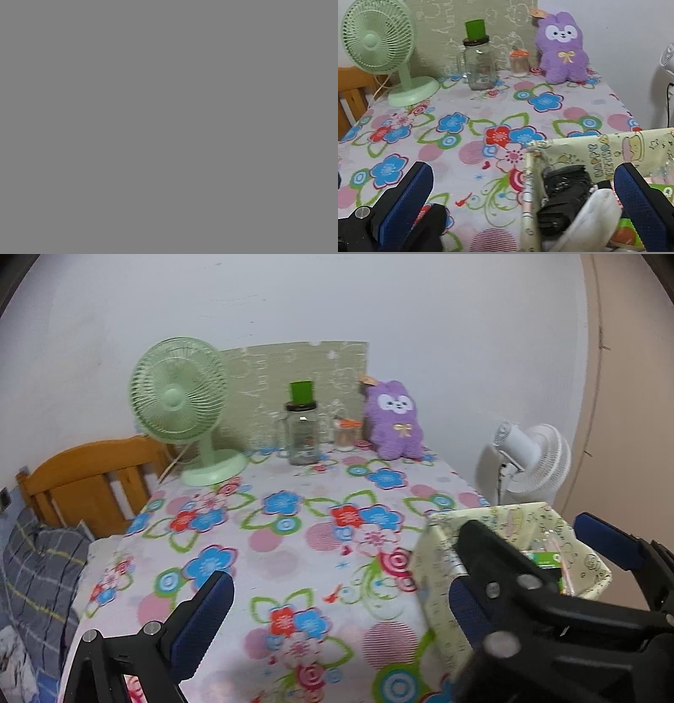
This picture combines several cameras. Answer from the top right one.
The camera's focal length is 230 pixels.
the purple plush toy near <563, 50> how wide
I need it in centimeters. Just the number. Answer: 12.6
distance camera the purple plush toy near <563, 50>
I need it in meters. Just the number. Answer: 0.589
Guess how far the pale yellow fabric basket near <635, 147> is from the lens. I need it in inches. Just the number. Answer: 9.9
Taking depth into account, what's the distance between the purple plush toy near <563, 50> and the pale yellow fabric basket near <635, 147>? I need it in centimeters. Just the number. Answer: 39.1
